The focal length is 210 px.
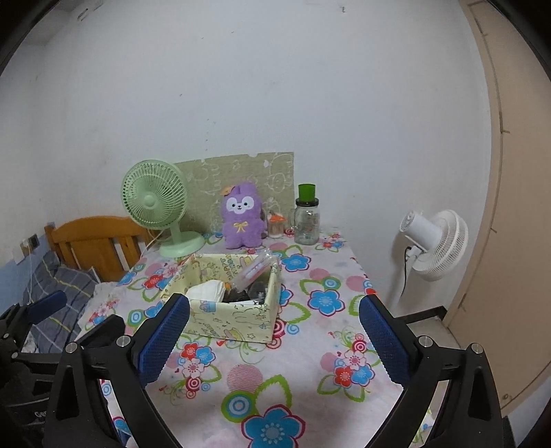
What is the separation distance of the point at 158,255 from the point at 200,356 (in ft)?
1.507

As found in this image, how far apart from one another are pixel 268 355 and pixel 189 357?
141 millimetres

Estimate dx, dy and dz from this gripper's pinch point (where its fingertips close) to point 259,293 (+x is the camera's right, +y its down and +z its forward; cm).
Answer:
(-2.9, 7.1, 26.2)

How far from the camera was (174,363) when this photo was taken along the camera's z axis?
29.4 centimetres

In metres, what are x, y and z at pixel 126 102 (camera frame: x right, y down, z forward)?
(-0.584, -0.529, 0.561)

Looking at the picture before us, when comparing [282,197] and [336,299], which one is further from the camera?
[282,197]

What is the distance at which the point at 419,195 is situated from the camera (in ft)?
2.409

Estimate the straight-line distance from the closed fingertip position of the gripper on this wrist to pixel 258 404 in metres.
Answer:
0.233

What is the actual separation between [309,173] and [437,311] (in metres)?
1.290

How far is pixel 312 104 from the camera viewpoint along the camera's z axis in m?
0.609

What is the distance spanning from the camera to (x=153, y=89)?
0.554 meters

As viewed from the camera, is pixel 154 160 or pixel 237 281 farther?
pixel 154 160

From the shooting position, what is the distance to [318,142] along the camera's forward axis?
66.7 centimetres

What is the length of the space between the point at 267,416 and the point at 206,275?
0.332 m

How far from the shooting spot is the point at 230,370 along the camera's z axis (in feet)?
0.954

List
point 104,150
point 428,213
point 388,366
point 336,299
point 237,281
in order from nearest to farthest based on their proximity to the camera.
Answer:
point 388,366 < point 237,281 < point 336,299 < point 104,150 < point 428,213

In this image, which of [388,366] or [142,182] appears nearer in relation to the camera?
[388,366]

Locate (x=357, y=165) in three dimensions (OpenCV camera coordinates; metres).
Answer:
(0.303, -0.257, 0.697)

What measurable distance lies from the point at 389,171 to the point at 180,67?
2.865ft

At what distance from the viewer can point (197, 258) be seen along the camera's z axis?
451 mm

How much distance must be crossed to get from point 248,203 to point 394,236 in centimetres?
62.6

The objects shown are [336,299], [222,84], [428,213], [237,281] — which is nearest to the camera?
[237,281]

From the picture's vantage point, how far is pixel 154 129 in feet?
2.052

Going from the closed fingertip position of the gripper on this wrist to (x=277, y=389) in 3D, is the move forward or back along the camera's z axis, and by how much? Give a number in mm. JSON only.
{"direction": "forward", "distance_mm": 129}

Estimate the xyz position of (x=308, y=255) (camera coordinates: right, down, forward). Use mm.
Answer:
(101, 55, 609)

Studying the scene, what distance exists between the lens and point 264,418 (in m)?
0.213

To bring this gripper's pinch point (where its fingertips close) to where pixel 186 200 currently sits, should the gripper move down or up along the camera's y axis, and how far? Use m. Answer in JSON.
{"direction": "up", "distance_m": 0.140}
